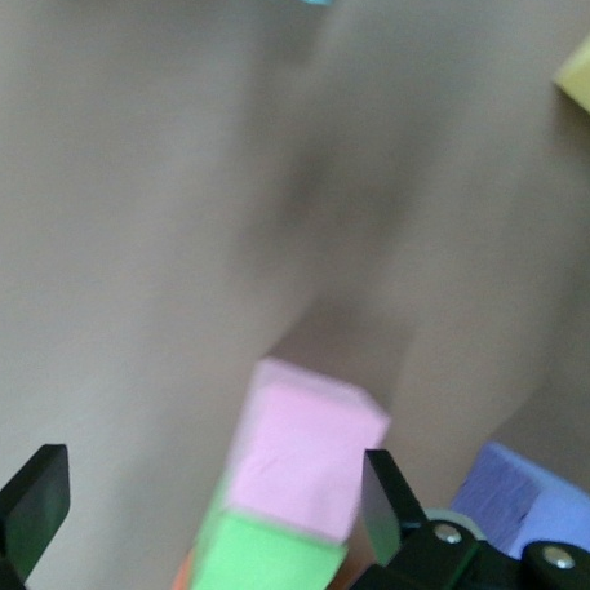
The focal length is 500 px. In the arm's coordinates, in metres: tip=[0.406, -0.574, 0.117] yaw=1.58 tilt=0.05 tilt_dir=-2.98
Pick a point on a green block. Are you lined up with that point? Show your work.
Green block: pixel (242, 551)
Where the gripper would land: (232, 387)
Gap right in the image ≈ 0.006 m
Gap up in the image ≈ -0.056 m
Image right, in the arm's axes = (cos(yaw), sin(yaw)) = (cos(1.58), sin(1.58)) = (-0.009, 1.000)
Image up, in the arm's axes = (-sin(yaw), cos(yaw)) = (-1.000, -0.009)
Move = gap right * image right + gap up * image up = 0.006 * (-0.009, 1.000) + (-0.056) * (-1.000, -0.009) = (0.056, 0.007) m
New position = tip + move = (0.406, -0.574) + (0.056, 0.007) = (0.462, -0.567) m
Distance to move = sqrt(0.056^2 + 0.007^2) = 0.056 m
Lined up (within 0.02 m)? 0.056 >= 0.02, so no
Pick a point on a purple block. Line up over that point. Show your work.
Purple block: pixel (520, 502)
Where the gripper would land: (232, 387)
Gap right in the image ≈ 0.141 m
Gap up in the image ≈ -0.048 m
Image right, in the arm's axes = (cos(yaw), sin(yaw)) = (cos(1.58), sin(1.58)) = (-0.009, 1.000)
Image up, in the arm's axes = (-sin(yaw), cos(yaw)) = (-1.000, -0.009)
Move = gap right * image right + gap up * image up = 0.141 * (-0.009, 1.000) + (-0.048) * (-1.000, -0.009) = (0.047, 0.141) m
New position = tip + move = (0.406, -0.574) + (0.047, 0.141) = (0.453, -0.433) m
Distance to move = sqrt(0.047^2 + 0.141^2) = 0.149 m
Lined up before moving (within 0.02 m)? 0.149 >= 0.02, so no
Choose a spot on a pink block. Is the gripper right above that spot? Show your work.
Pink block: pixel (309, 427)
Where the gripper would land: (232, 387)
Gap right in the image ≈ 0.037 m
Gap up in the image ≈ -0.004 m
Image right, in the arm's axes = (cos(yaw), sin(yaw)) = (cos(1.58), sin(1.58)) = (-0.009, 1.000)
Image up, in the arm's axes = (-sin(yaw), cos(yaw)) = (-1.000, -0.009)
Move = gap right * image right + gap up * image up = 0.037 * (-0.009, 1.000) + (-0.004) * (-1.000, -0.009) = (0.004, 0.037) m
New position = tip + move = (0.406, -0.574) + (0.004, 0.037) = (0.410, -0.537) m
Distance to move = sqrt(0.004^2 + 0.037^2) = 0.037 m
Lined up (within 0.02 m)? 0.037 >= 0.02, so no
